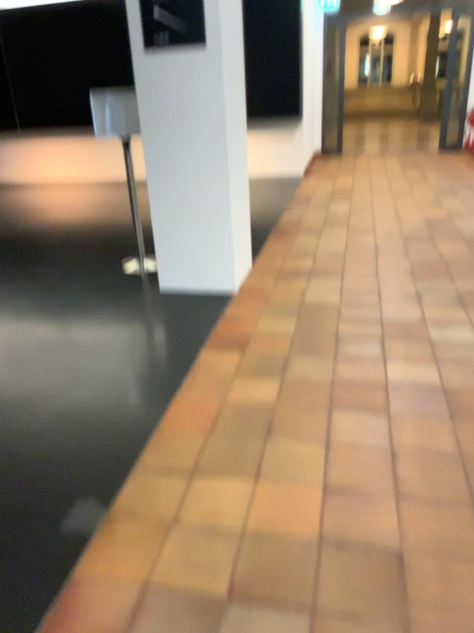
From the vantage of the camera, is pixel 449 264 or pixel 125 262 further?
pixel 125 262

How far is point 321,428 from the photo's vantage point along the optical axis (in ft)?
7.60

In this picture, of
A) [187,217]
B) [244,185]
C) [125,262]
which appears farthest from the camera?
[125,262]

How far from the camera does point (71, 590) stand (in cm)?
161

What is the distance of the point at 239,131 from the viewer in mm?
3785

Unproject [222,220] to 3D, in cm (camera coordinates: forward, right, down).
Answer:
(353, -9, -60)

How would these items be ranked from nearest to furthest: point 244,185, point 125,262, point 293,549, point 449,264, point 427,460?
point 293,549 → point 427,460 → point 244,185 → point 449,264 → point 125,262

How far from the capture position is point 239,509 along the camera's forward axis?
1883 millimetres

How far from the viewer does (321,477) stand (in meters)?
2.01

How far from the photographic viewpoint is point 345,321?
339 cm

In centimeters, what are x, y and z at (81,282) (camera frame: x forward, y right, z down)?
(453, -134, -24)

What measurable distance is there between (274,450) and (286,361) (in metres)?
0.81

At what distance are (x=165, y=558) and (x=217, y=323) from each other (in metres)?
1.94

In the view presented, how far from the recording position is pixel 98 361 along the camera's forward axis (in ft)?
10.2

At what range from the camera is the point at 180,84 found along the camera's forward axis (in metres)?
3.24

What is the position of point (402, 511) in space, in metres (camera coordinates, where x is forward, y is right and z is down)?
(1.82, 0.58, 0.70)

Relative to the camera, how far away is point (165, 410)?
2.55m

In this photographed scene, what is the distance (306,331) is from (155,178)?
4.73ft

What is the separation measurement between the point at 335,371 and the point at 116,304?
6.25 feet

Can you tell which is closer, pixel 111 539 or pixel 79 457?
pixel 111 539

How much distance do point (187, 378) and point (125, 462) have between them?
0.73 meters

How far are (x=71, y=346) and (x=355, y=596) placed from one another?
235cm

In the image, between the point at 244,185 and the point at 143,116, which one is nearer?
the point at 143,116
